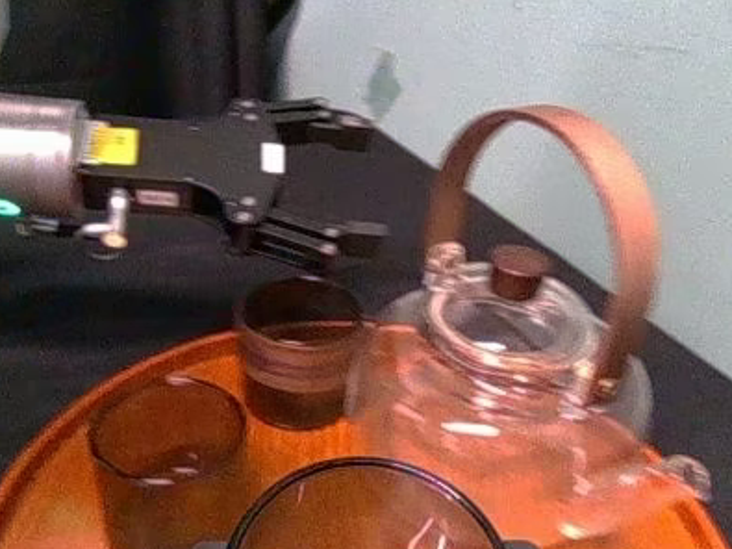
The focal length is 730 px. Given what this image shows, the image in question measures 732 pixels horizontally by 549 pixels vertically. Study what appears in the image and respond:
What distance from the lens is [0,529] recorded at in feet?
1.028

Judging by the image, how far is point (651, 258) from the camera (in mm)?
266

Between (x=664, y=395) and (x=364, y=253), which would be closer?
(x=364, y=253)

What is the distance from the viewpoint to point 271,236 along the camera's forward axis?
352 millimetres

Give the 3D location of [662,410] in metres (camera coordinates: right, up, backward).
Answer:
(0.177, -0.082, -0.435)

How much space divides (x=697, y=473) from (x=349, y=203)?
447 millimetres

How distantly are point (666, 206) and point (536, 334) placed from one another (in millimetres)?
242

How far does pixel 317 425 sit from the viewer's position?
0.391m

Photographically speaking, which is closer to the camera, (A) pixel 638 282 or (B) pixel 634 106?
(A) pixel 638 282

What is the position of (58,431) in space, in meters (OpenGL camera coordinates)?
(-0.158, -0.080, -0.362)

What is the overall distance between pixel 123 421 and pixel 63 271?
245mm

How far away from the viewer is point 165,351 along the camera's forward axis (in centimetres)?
42.5

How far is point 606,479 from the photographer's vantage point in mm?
297

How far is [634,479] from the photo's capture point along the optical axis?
0.940 ft

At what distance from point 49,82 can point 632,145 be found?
722mm

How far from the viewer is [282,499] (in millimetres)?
179

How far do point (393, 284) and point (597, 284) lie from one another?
158 millimetres

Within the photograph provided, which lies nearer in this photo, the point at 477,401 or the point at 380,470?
the point at 380,470

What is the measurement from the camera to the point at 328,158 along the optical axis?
2.504 ft

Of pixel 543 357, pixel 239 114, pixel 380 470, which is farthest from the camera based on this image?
pixel 239 114

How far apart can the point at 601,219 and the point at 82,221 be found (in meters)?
0.374

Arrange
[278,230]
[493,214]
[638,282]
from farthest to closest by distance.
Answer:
[493,214]
[278,230]
[638,282]

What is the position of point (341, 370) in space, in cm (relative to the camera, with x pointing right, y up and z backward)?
(-1.3, -4.9, -37.3)
